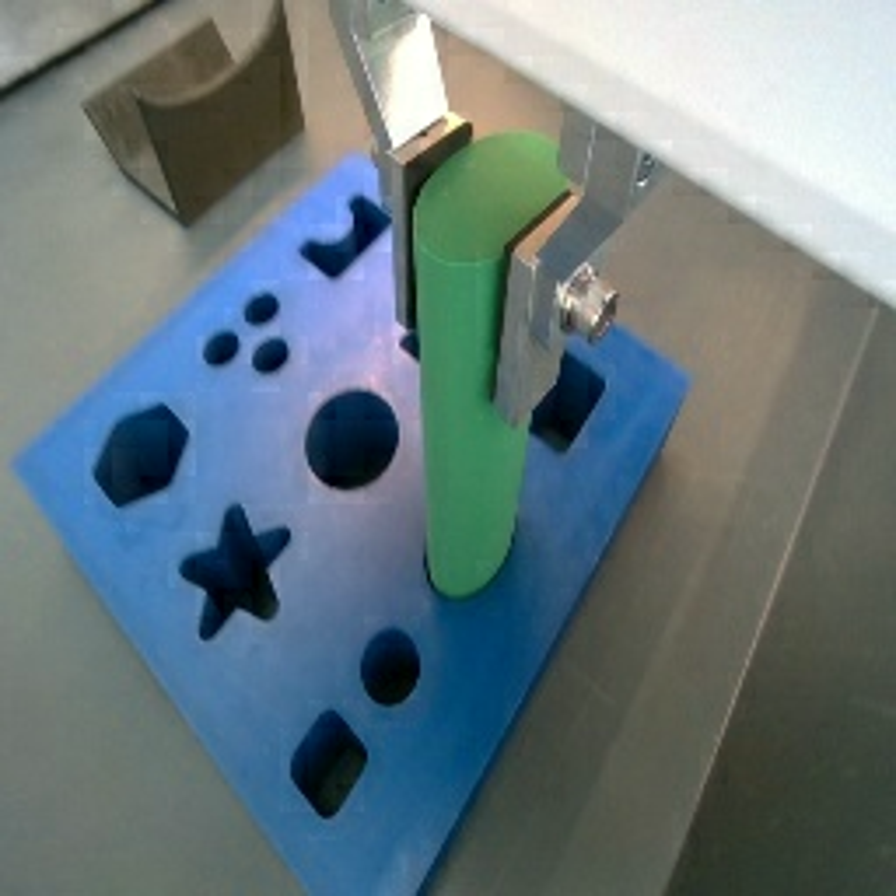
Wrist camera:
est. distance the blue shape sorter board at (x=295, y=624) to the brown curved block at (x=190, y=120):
0.29 metres
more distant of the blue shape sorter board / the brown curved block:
the brown curved block
